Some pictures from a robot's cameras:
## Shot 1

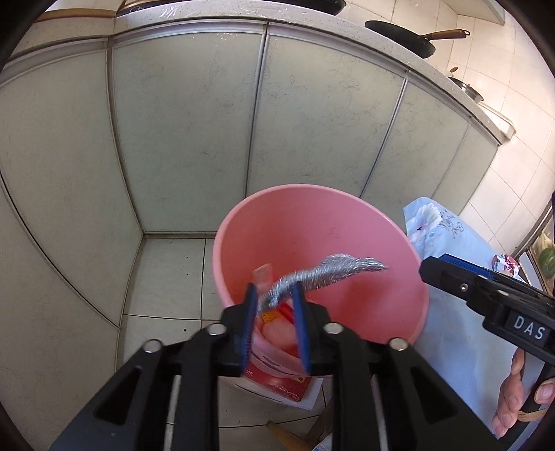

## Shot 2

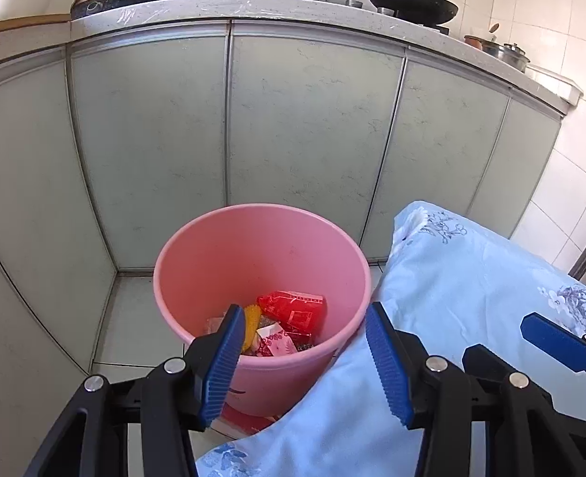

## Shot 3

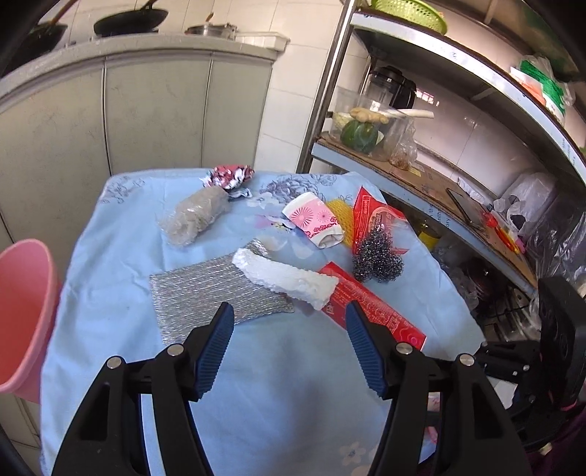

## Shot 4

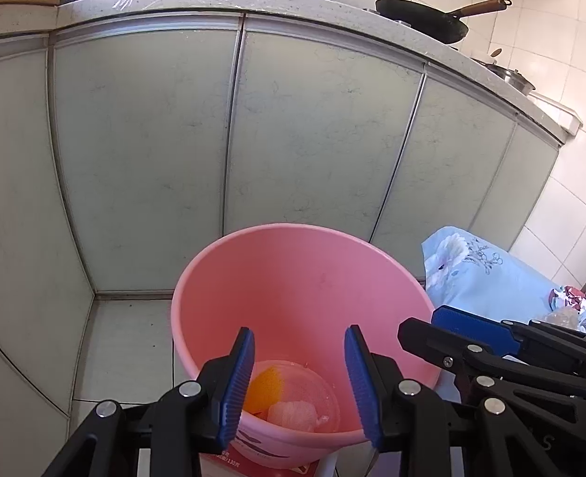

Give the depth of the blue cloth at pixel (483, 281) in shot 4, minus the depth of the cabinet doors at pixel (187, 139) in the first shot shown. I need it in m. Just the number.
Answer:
-0.188
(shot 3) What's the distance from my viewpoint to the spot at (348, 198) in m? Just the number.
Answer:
0.399
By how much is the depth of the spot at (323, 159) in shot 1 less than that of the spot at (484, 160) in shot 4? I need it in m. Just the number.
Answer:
0.113
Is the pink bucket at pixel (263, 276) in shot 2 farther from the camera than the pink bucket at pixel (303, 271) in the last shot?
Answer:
yes
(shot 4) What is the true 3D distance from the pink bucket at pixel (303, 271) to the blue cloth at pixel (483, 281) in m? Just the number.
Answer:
0.220
